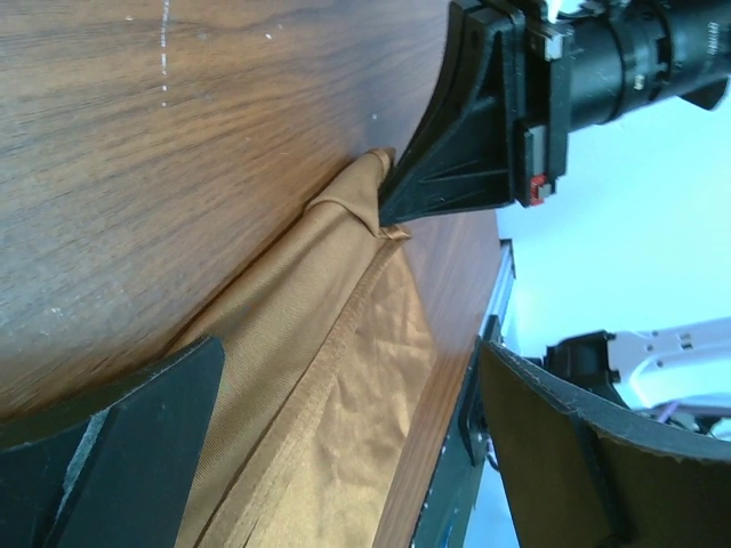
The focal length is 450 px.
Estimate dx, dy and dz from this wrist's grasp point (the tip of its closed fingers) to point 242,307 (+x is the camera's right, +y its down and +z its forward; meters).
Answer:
(-0.042, -0.013, 0.022)

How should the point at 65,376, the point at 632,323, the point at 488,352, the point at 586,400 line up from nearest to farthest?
the point at 586,400
the point at 65,376
the point at 488,352
the point at 632,323

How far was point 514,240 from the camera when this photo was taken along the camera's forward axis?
2.431 ft

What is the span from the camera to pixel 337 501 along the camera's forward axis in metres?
0.233

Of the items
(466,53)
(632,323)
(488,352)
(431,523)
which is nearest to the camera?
(488,352)

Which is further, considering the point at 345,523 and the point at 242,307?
the point at 345,523

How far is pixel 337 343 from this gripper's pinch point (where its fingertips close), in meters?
0.084

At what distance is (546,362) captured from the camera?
0.501 metres

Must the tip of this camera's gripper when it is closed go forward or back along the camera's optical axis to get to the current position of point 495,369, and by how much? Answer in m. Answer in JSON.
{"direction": "back", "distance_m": 0.018}

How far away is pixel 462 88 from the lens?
0.216 metres

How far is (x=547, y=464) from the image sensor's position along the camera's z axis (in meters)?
0.092

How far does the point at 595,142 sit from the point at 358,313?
21.18 inches

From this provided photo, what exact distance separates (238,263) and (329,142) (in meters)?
0.096

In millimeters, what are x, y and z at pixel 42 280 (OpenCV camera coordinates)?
(-83, 1, 110)

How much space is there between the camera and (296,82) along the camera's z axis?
210 mm

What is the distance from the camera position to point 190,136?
15.3cm

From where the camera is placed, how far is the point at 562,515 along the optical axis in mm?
85

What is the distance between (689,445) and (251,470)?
0.483ft

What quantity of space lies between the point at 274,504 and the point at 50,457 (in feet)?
0.437

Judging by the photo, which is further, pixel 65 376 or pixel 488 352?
pixel 488 352

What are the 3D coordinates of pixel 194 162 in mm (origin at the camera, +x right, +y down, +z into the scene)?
(-62, -40, 154)

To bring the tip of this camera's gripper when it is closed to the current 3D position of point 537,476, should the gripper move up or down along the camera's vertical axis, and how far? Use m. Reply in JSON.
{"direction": "down", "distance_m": 0.019}

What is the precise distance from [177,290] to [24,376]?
49 millimetres

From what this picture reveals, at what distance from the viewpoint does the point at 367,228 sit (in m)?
0.254

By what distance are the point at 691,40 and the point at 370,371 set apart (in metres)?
0.238

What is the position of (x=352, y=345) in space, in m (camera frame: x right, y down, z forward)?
(-0.012, 0.038, 0.252)

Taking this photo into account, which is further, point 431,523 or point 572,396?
point 431,523
